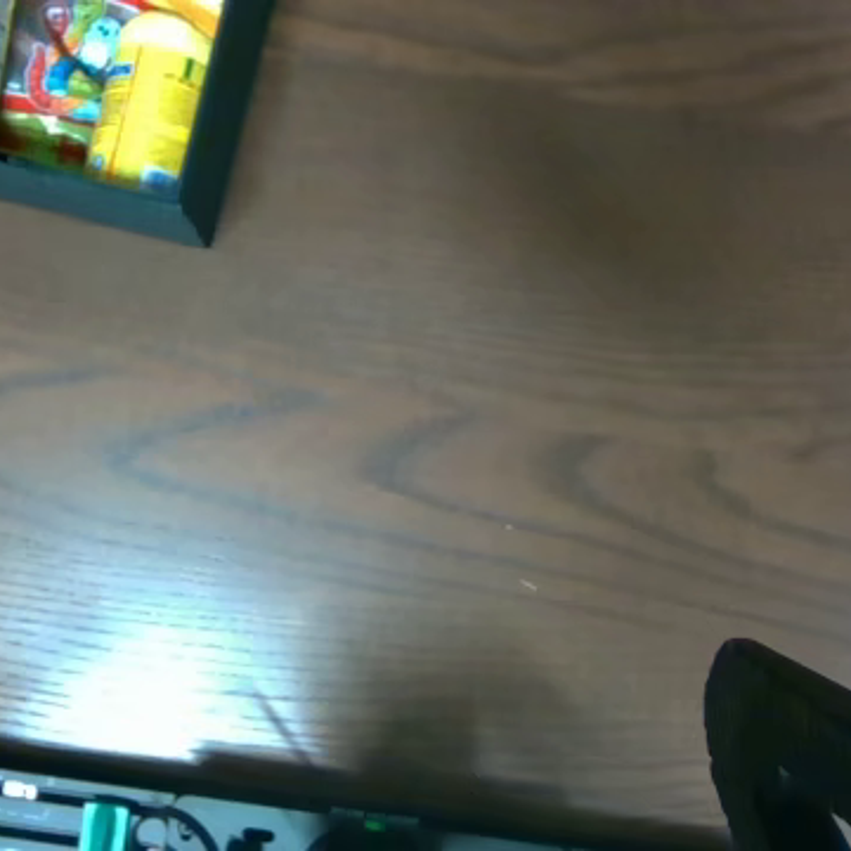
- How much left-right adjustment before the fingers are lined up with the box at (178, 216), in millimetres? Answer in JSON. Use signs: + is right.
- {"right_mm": -69}
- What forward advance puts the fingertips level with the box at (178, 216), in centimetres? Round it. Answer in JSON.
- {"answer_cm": 30}
